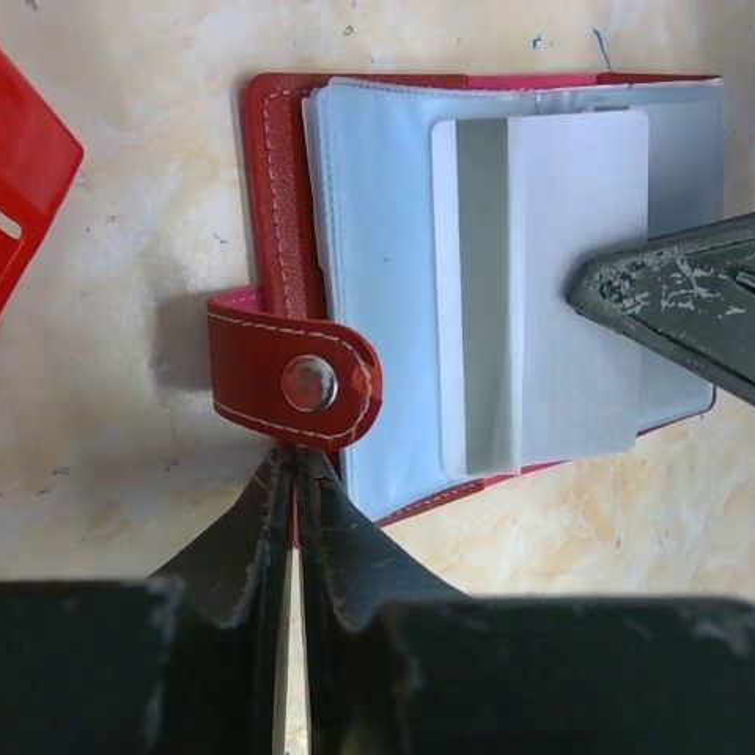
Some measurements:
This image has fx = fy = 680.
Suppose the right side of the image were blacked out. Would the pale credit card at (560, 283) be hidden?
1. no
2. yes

2

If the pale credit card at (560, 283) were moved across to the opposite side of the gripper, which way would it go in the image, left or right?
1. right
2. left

2

